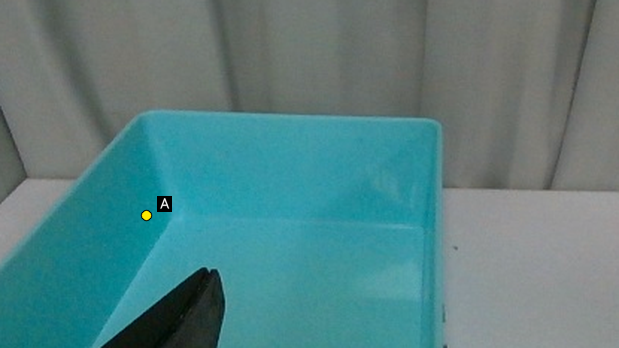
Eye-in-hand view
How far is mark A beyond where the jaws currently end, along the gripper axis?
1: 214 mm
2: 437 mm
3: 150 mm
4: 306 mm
4

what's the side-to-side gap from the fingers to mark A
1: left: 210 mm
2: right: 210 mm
1

